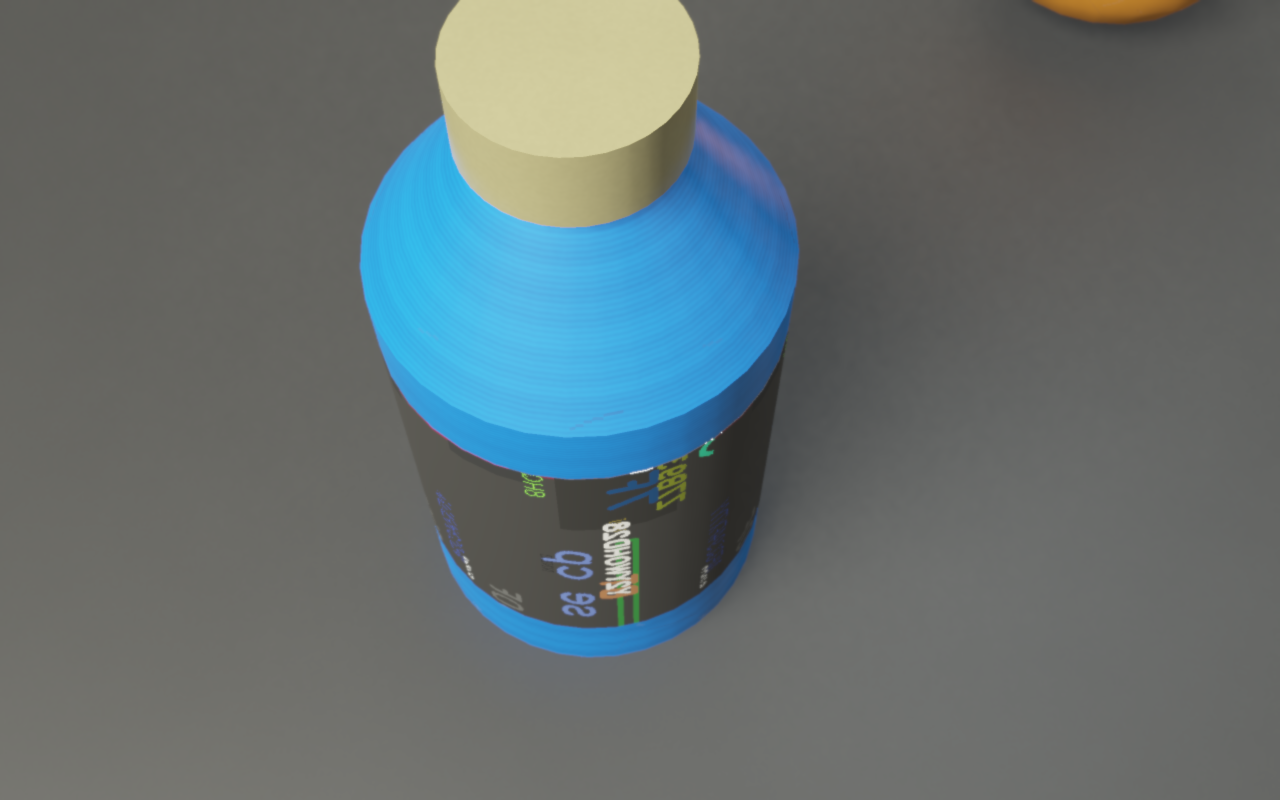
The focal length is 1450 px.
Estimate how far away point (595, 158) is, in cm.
15.9
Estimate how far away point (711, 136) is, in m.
0.185
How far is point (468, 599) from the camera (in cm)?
26.4
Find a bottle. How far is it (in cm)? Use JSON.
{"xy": [583, 320], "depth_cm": 17.7}
